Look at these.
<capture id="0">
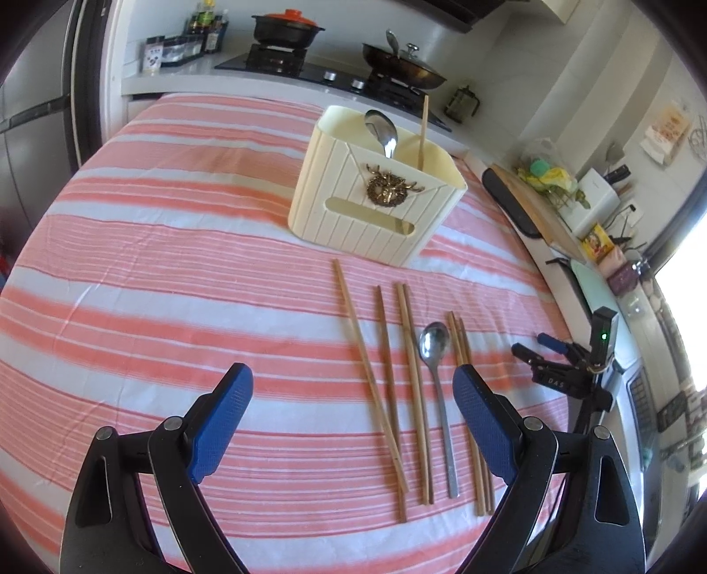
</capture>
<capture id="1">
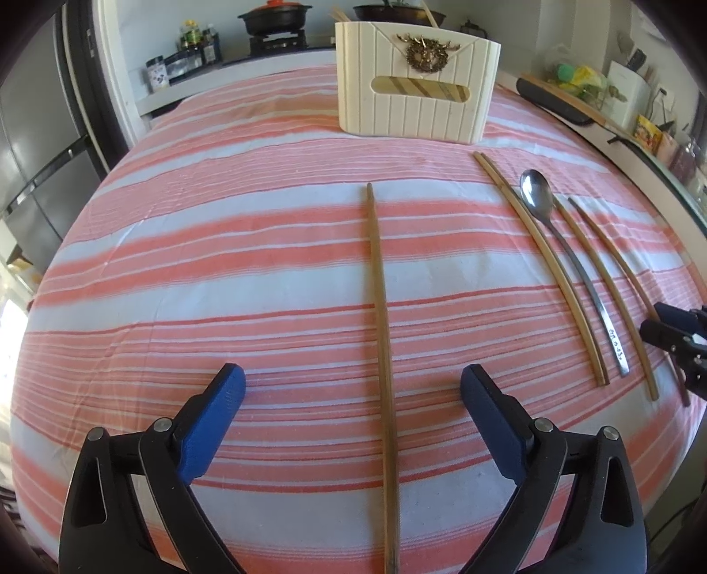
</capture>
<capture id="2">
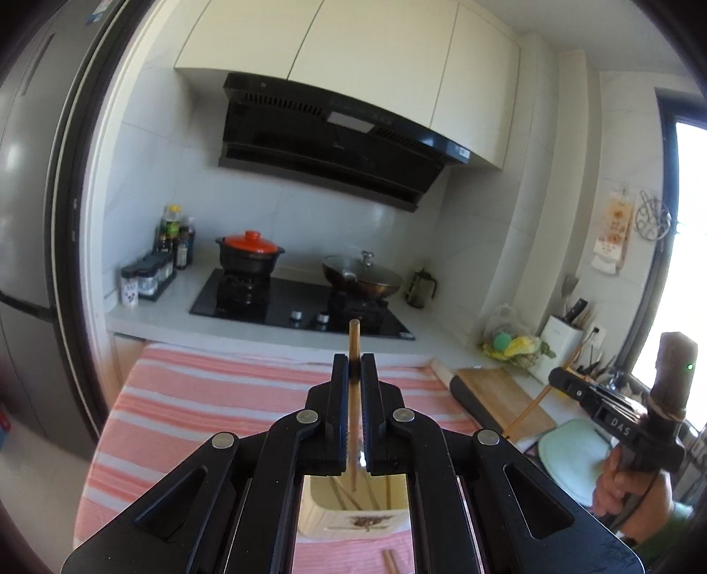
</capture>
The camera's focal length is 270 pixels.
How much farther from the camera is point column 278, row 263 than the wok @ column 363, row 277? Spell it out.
Twenty-eight centimetres
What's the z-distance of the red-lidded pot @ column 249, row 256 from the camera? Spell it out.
Eighty-one centimetres
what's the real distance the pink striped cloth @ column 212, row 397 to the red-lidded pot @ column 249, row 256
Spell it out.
Forty-six centimetres
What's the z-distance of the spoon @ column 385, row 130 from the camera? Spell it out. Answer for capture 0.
Twenty-nine centimetres
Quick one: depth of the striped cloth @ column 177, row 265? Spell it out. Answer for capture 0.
Twenty-two centimetres
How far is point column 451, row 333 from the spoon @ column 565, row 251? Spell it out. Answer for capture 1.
Thirteen centimetres
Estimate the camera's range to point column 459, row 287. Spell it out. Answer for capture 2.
One hundred eleven centimetres
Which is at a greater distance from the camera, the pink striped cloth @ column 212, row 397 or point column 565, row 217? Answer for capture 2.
Point column 565, row 217
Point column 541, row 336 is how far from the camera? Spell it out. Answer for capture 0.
Thirty-five centimetres
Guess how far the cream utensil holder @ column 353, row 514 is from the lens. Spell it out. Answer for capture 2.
Twenty-five centimetres
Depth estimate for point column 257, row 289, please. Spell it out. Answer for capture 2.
Ninety centimetres
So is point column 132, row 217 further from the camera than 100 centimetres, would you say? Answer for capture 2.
No
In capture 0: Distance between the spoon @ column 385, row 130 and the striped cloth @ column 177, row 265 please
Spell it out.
Twenty-seven centimetres
